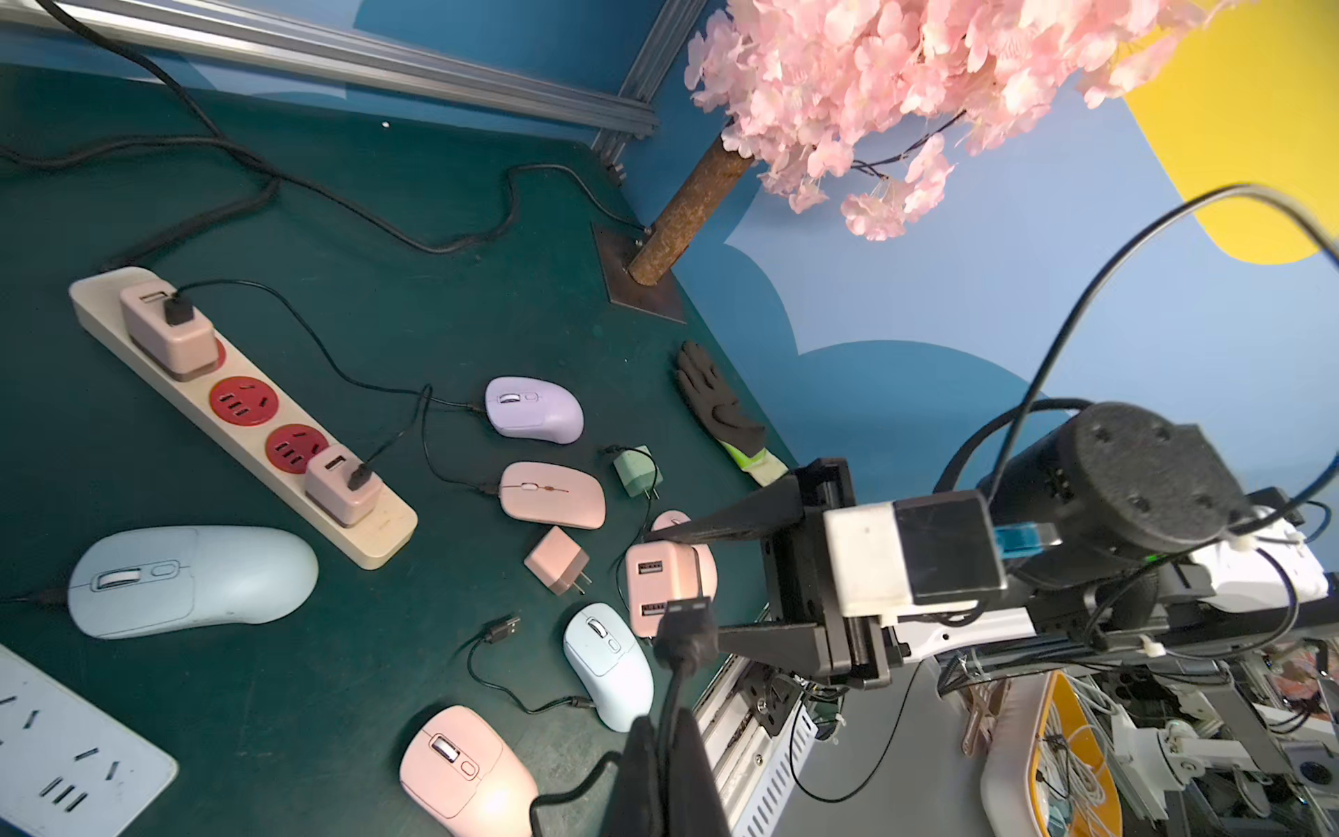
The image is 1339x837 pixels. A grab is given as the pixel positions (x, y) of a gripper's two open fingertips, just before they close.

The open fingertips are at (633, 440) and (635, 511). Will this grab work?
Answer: Yes

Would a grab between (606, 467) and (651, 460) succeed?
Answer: Yes

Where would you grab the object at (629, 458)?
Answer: [[623, 442], [644, 505]]

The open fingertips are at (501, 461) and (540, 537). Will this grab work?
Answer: No

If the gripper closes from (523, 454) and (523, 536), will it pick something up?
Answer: Yes

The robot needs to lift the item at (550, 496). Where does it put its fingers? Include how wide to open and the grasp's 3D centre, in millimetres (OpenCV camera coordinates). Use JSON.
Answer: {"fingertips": [[519, 531], [531, 455]], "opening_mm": 75, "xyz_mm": [-129, 34, 449]}

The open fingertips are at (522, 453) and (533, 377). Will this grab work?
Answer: Yes

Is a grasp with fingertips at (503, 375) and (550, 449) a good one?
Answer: Yes

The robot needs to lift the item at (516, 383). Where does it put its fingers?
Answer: [[494, 375], [503, 443]]

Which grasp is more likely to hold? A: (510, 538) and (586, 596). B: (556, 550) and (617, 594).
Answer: A

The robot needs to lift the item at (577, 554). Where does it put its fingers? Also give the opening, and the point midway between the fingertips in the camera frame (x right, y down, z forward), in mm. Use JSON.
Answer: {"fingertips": [[526, 538], [578, 587]], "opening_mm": 66, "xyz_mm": [-100, 94, 437]}

